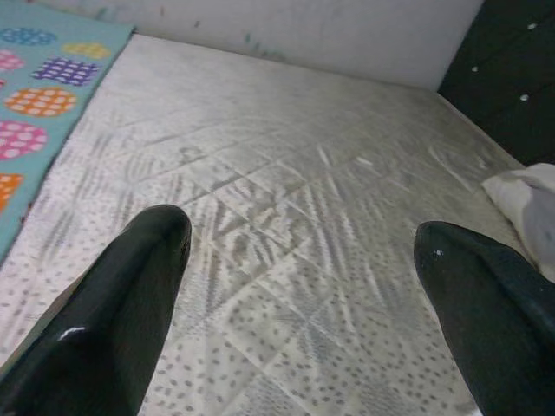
From where the picture was taken, the point at [541, 165] is about 83cm away.
Between the point at [459, 190] and the point at [192, 22], the lens is nearest to the point at [459, 190].
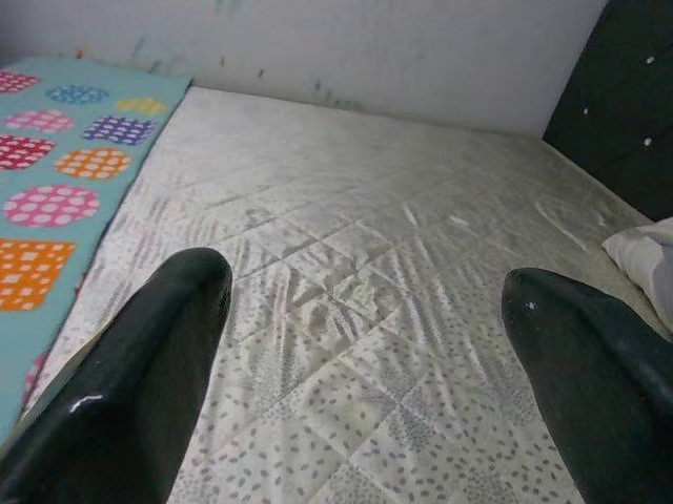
From where the picture was taken, the point at [92, 318] is about 50cm away.
Between the point at [137, 72] and the point at [95, 146], the lens is nearest to the point at [95, 146].
